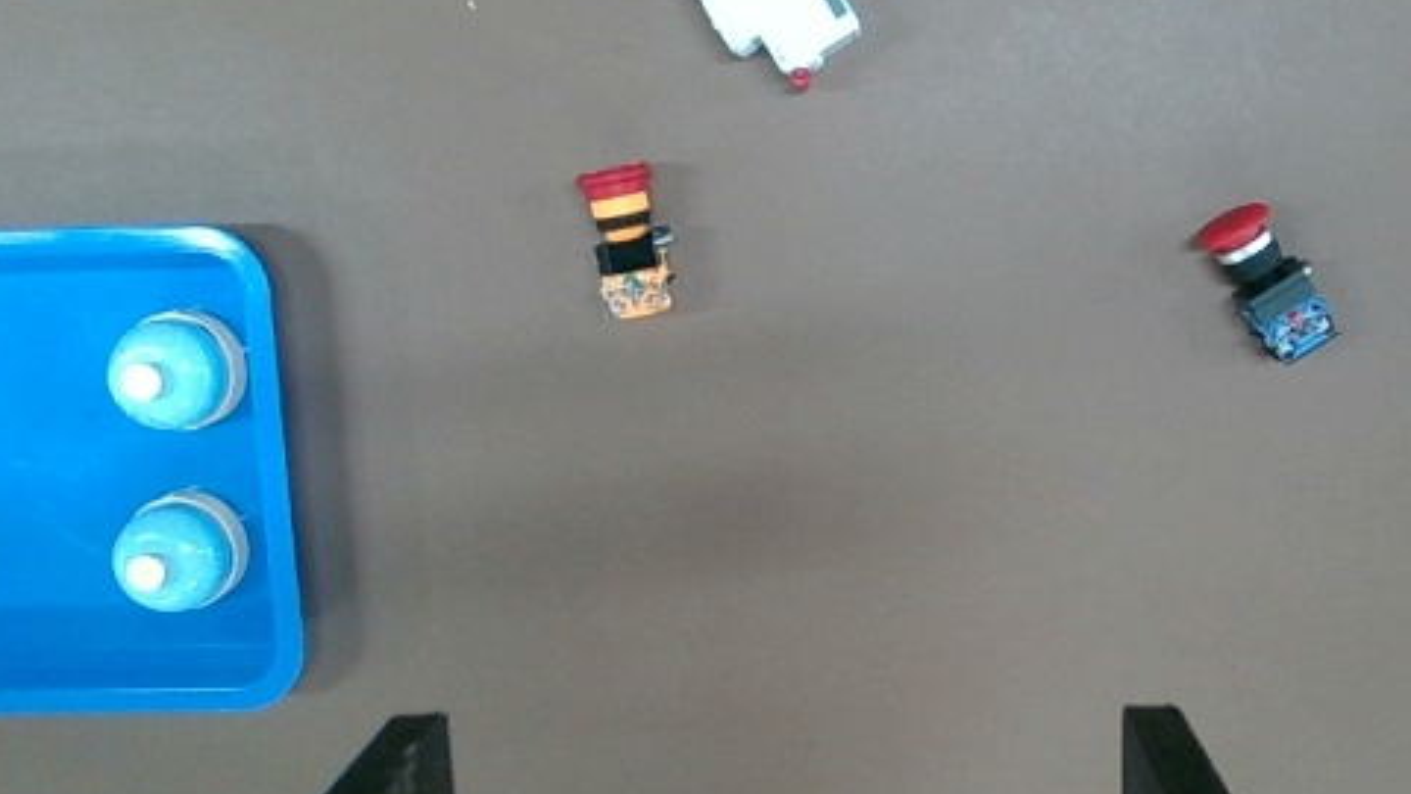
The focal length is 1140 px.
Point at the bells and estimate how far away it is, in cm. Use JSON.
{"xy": [174, 374], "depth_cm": 57.9}
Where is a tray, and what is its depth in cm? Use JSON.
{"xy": [92, 683], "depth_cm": 62.3}
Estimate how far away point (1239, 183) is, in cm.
58.6
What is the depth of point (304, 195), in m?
0.60
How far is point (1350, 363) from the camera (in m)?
0.60
